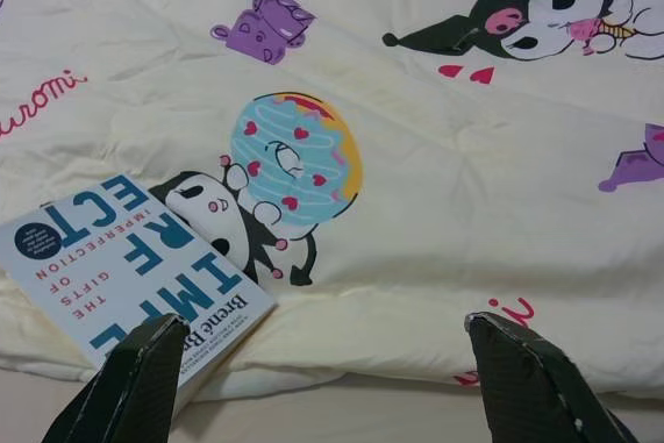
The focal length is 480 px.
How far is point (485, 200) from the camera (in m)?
0.378
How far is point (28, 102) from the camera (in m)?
0.469
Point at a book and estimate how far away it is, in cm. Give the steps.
Position in the image: (104, 258)
Opposite edges: (67, 334), (177, 218)
Size in pixels = √((177 − 67)² + (334 − 218)²) = 160 px
Real size ≈ 13.6 cm
Distance from the camera = focal length × real size / size in pixels = 480 × 13.6 / 160 = 40.8 cm
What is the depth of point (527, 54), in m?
0.461
